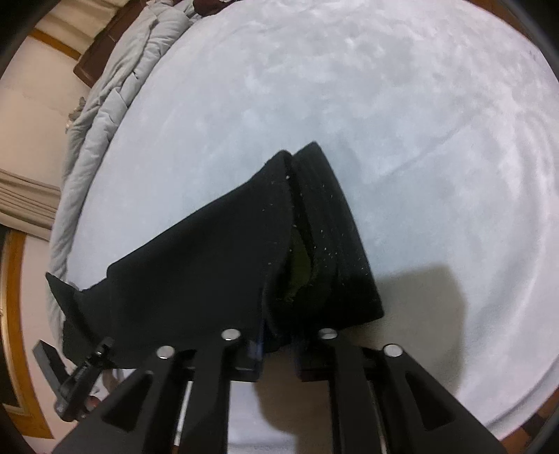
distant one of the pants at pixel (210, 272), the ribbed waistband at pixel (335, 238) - The pants
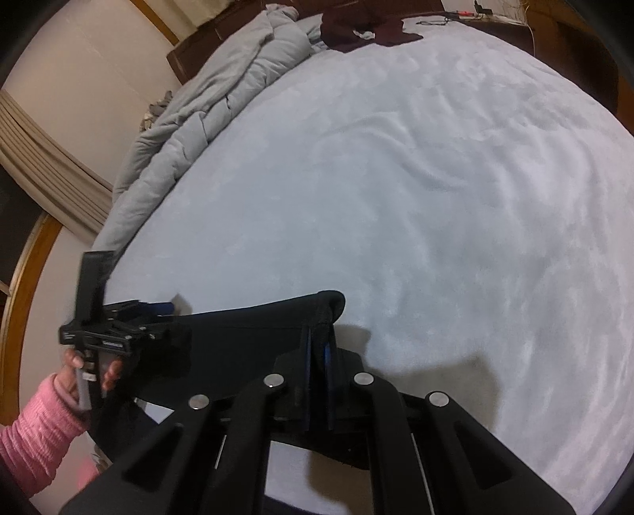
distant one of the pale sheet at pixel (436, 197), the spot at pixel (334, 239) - The spot at pixel (334, 239)
